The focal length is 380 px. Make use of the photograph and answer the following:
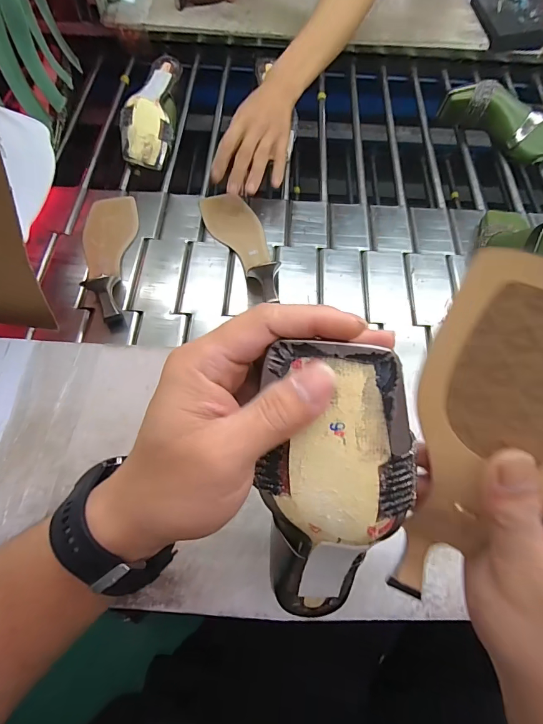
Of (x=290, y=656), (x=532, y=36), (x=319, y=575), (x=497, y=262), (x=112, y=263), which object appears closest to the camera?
(x=497, y=262)

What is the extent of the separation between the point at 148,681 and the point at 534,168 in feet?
3.025

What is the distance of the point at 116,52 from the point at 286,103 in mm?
489

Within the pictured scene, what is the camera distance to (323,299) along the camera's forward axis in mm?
531

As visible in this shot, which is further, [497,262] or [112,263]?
[112,263]

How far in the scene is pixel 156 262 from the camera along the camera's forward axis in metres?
0.542

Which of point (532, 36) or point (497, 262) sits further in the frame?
point (532, 36)

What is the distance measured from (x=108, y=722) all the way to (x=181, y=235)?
0.577 metres

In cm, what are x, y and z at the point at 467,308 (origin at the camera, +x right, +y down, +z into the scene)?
(9.0, -2.5, 17.6)

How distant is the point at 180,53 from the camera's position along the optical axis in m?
0.776

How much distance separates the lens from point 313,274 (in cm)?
54.7

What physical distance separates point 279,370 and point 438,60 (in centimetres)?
94.8

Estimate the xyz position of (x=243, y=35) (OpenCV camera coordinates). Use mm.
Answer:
(-55, -637, 748)

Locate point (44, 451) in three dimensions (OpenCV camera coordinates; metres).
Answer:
(-0.216, 0.085, 0.366)

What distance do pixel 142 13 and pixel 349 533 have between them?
99.4 centimetres

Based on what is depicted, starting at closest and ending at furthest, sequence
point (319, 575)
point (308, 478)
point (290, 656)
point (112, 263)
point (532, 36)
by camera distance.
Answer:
point (308, 478) < point (319, 575) < point (290, 656) < point (112, 263) < point (532, 36)

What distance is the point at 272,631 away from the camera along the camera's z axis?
0.472 metres

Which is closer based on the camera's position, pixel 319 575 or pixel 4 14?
pixel 319 575

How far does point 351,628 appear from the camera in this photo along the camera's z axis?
1.524 feet

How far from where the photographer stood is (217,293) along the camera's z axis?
0.530 m

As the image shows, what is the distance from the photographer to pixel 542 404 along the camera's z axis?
6.76 inches

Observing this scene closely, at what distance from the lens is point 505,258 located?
0.162 m
